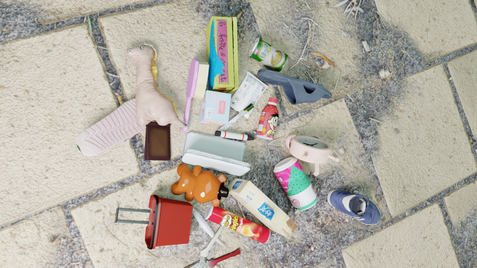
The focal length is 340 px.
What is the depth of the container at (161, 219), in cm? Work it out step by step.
Edges: (114, 221), (191, 221)
Actual span parallel to the image plane ≈ 22.2 cm
Span in pixels = 191 − 114 = 77 px
Depth = focal length × actual span ÷ span in pixels = 340 × 22.2 ÷ 77 = 98.0 cm
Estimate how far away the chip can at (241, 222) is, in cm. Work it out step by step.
Edges: (206, 210), (269, 237)
Actual span parallel to the image plane ≈ 21.8 cm
Span in pixels = √((269 − 206)² + (237 − 210)²) = 69 px
Depth = focal length × actual span ÷ span in pixels = 340 × 21.8 ÷ 69 = 107.4 cm
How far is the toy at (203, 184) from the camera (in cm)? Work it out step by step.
Edges: (177, 173), (228, 190)
Actual span parallel to the image plane ≈ 16.4 cm
Span in pixels = √((228 − 177)² + (190 − 173)²) = 54 px
Depth = focal length × actual span ÷ span in pixels = 340 × 16.4 ÷ 54 = 103.3 cm
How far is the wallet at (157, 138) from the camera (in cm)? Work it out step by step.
Edges: (155, 122), (155, 160)
Actual span parallel to the image plane ≈ 11.6 cm
Span in pixels = 160 − 122 = 38 px
Depth = focal length × actual span ÷ span in pixels = 340 × 11.6 ÷ 38 = 103.8 cm
